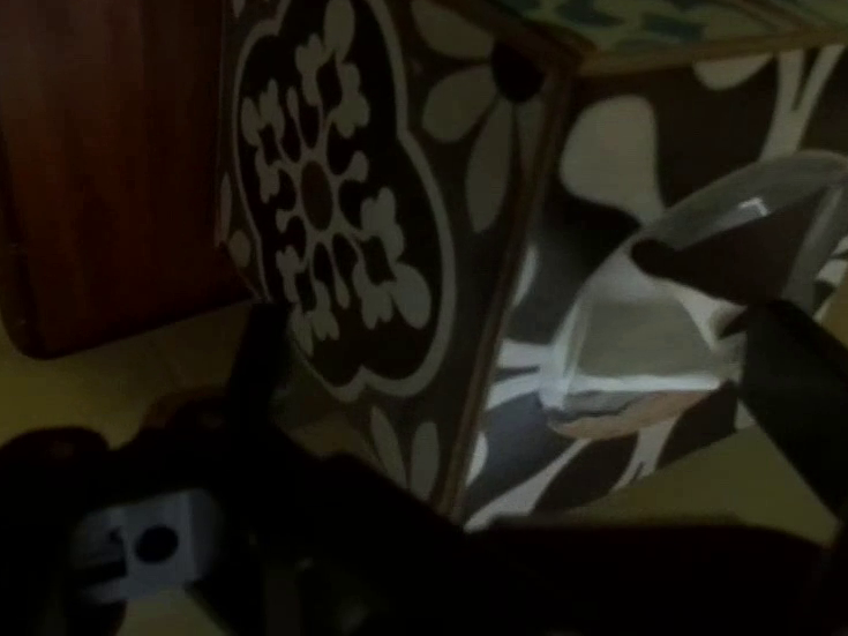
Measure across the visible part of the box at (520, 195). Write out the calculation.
Real span ≈ 16.2 cm
Opposite edges: (222, 89), (827, 304)
Apparent span = √((827 - 222)² + (304 - 89)²) = 642 px
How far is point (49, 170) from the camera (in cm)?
22.6
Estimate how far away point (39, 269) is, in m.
0.241
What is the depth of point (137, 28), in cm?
21.6
